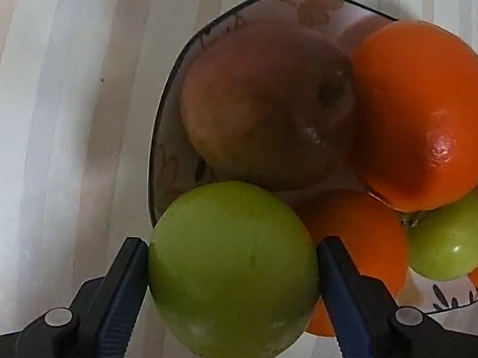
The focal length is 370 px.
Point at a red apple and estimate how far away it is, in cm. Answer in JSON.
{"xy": [265, 104], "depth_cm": 10.9}
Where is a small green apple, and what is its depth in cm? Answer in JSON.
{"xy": [448, 236], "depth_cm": 14.7}
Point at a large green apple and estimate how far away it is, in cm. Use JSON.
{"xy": [232, 273], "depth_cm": 8.8}
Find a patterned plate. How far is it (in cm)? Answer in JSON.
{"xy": [289, 3], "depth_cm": 15.6}
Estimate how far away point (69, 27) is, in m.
0.153
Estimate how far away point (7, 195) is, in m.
0.149
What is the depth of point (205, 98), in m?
0.116
